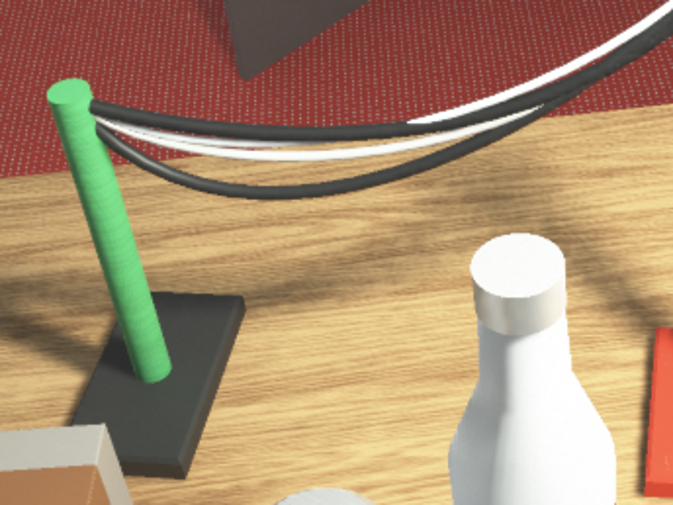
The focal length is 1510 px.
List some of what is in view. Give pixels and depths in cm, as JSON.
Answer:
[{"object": "bottle", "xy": [533, 488], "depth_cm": 51.3}]

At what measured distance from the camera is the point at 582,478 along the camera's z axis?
516 millimetres

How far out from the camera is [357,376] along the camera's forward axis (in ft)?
2.529

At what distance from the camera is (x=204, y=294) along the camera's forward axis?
2.656ft

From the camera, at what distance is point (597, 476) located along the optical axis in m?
0.521

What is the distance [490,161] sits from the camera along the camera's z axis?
0.885 metres

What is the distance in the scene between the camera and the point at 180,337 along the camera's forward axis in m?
0.788

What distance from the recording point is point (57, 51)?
2184mm
